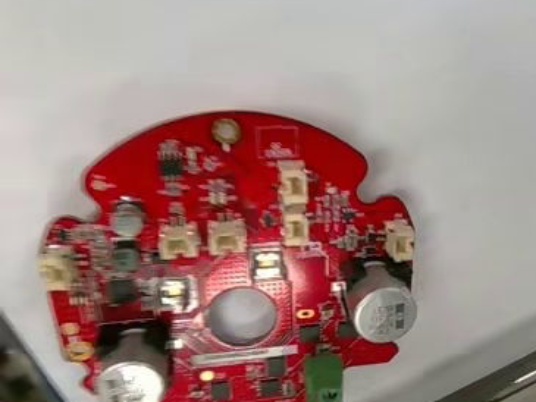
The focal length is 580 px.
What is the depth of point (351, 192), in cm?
14.3
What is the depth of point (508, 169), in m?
0.161
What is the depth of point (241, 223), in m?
0.139
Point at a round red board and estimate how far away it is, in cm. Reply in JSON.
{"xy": [228, 273], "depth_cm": 14.5}
